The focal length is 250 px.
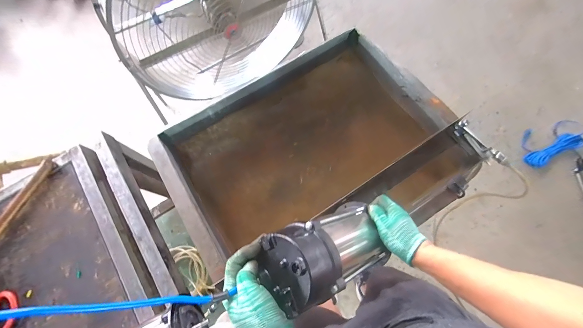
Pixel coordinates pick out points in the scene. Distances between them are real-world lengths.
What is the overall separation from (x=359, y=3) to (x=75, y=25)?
6.934 feet

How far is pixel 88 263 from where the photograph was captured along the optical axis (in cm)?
58.4

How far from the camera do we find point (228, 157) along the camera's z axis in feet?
2.629

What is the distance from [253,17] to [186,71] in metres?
0.345

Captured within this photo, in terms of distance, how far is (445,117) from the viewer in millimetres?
686

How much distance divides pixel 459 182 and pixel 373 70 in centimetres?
43.0

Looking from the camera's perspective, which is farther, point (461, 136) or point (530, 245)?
point (530, 245)

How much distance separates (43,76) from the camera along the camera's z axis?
1771mm

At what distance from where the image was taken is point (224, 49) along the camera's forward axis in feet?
3.267

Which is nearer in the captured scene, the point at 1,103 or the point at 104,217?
the point at 104,217

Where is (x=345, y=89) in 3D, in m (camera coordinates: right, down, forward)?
(0.181, -0.249, 0.817)

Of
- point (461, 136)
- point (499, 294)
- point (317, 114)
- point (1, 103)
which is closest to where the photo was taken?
point (499, 294)

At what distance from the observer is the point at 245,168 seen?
81.6cm

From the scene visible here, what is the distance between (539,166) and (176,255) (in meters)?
2.092

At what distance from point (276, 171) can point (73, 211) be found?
0.552 metres

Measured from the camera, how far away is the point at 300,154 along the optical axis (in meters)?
0.846

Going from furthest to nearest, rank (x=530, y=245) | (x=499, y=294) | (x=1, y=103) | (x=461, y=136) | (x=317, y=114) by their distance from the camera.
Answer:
(x=1, y=103)
(x=530, y=245)
(x=317, y=114)
(x=461, y=136)
(x=499, y=294)

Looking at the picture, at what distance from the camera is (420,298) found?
0.492m

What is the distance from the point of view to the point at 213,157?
2.577ft

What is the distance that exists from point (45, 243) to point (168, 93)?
0.655 meters

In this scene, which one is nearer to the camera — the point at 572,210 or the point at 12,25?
the point at 572,210

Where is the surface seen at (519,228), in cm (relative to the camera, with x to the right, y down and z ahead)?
(119.3, 33.4, 128.2)

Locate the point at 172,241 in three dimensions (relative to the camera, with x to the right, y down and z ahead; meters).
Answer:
(-0.660, 0.427, 1.357)
